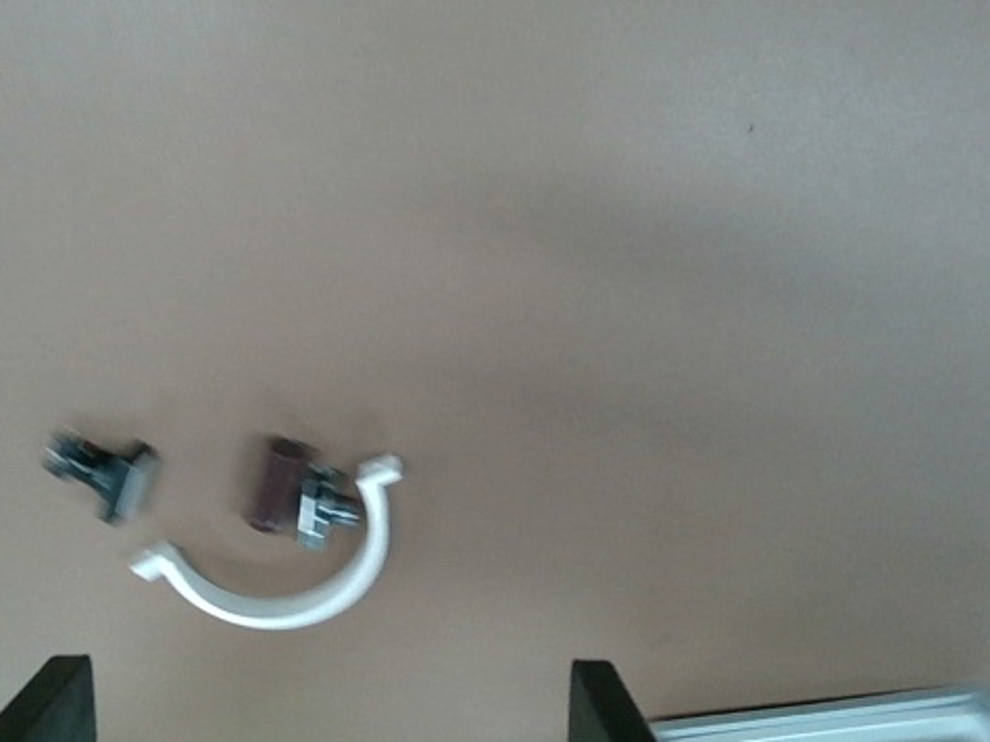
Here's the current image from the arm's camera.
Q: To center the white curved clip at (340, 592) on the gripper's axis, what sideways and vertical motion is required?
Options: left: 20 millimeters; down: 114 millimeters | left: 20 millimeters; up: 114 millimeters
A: left: 20 millimeters; down: 114 millimeters
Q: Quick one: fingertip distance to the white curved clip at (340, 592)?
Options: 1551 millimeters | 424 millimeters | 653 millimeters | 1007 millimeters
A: 424 millimeters
